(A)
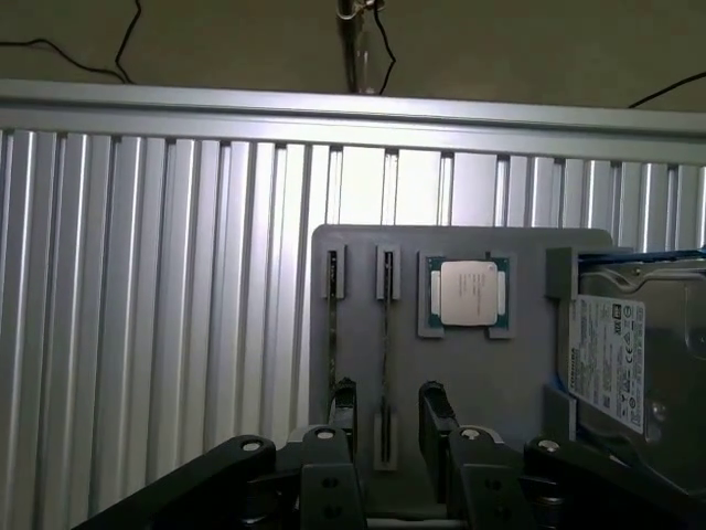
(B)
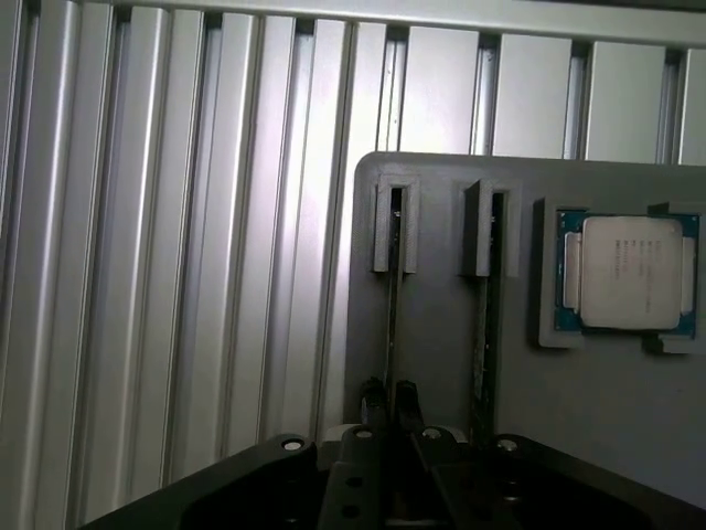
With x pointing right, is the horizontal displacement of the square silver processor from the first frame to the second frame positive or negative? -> positive
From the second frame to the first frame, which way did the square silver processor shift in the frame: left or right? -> left
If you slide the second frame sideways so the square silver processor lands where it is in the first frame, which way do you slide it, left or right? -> left
